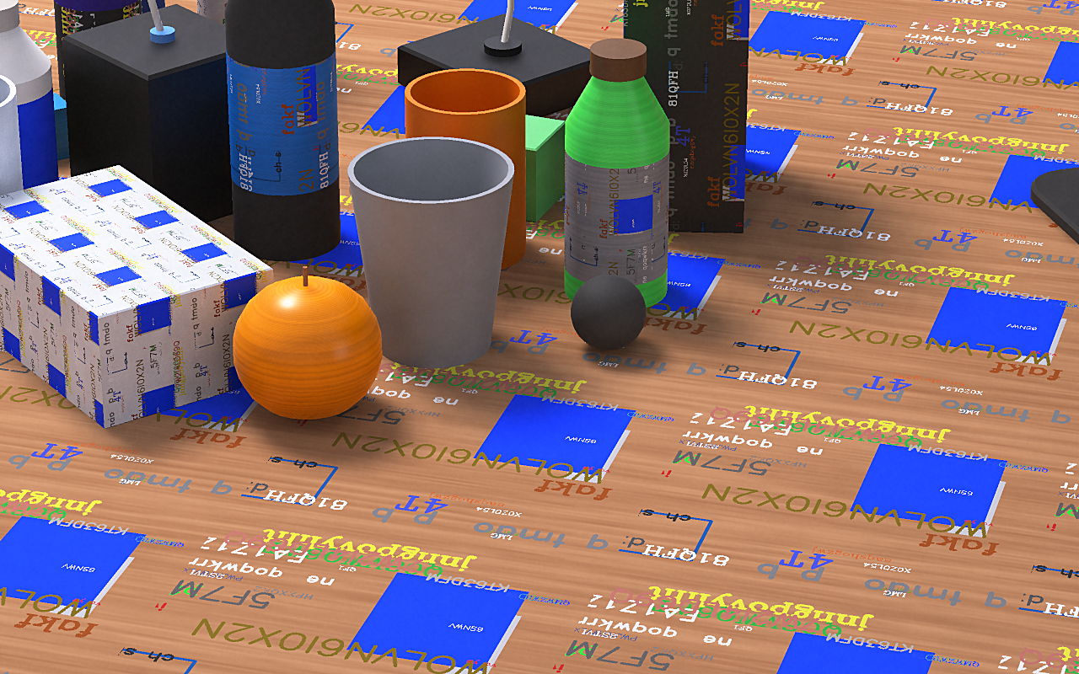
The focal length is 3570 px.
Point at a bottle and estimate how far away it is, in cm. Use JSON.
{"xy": [617, 175], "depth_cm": 188.7}
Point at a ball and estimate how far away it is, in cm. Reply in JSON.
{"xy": [608, 312], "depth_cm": 185.7}
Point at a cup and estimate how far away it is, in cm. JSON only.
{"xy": [432, 244], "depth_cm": 182.0}
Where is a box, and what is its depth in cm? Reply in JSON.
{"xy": [120, 295], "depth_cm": 179.5}
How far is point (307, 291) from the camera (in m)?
1.784
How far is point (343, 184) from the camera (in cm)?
207.6
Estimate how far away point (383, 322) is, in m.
1.860
